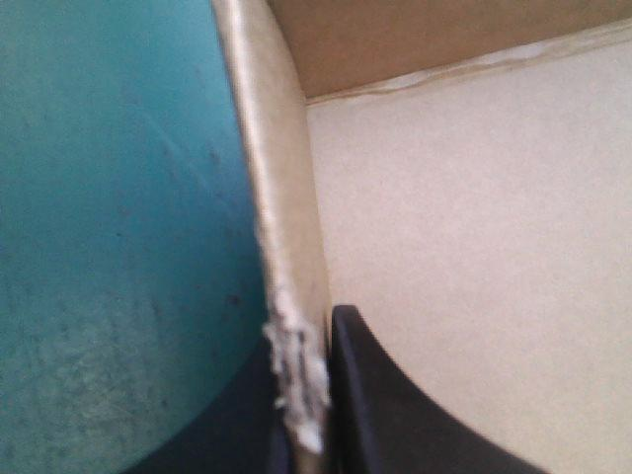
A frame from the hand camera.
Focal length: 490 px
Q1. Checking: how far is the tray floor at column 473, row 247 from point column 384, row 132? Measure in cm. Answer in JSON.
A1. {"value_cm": 4.7}

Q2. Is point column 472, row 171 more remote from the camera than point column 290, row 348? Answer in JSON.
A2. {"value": true}

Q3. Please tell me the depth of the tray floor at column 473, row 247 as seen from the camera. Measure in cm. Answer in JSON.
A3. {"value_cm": 15.6}

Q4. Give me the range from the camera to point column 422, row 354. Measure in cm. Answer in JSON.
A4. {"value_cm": 15.5}

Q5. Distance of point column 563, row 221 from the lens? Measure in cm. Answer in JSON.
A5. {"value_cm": 15.4}

